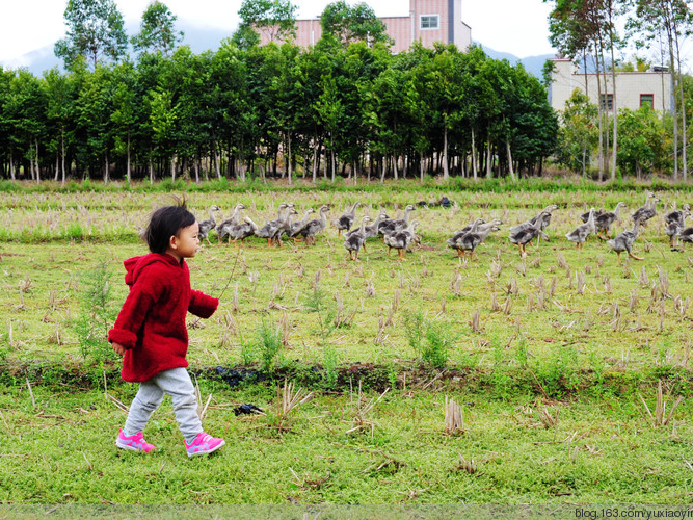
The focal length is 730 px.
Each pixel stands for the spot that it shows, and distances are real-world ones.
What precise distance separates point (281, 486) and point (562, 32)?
37582 mm

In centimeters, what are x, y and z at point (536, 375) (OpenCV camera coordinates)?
(169, 103, 650)

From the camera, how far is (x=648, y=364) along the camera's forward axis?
6800mm

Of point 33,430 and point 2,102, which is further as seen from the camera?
point 2,102

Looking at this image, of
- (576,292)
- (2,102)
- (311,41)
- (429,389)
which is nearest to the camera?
(429,389)

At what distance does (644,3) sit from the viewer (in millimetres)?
35512

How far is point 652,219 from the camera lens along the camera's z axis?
20886 millimetres

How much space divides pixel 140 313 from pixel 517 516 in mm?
2723

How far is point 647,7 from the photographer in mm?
35483

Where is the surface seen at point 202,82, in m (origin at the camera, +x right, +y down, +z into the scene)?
(-7.42, -9.11, 37.34)

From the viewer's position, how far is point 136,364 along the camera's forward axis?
5.00m

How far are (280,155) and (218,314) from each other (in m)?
44.1

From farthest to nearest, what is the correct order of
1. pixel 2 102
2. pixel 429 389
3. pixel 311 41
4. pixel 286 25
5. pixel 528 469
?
pixel 311 41, pixel 286 25, pixel 2 102, pixel 429 389, pixel 528 469

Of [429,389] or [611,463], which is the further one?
[429,389]

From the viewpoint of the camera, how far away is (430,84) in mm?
36154

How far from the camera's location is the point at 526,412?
19.4 ft

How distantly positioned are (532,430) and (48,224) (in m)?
16.1

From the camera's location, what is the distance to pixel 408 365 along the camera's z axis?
22.3ft

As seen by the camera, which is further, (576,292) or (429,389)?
(576,292)

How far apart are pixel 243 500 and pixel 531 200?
22.4 m

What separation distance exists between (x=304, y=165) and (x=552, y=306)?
31418 mm

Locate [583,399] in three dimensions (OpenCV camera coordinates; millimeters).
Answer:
(2025, 1194, 6255)

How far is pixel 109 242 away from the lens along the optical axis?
16709 mm
